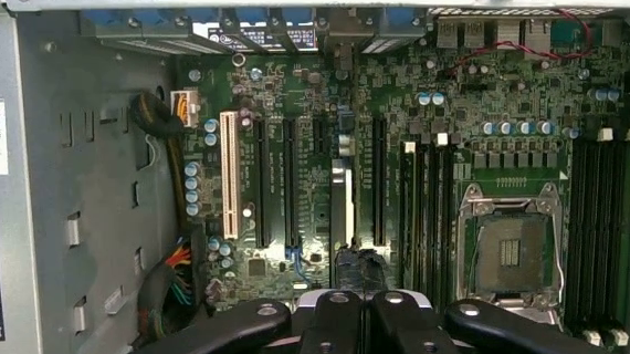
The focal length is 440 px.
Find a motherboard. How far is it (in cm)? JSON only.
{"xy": [424, 155], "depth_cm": 30.3}
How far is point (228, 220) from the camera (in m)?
0.292
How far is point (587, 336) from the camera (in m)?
0.309
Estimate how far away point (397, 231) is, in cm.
30.9
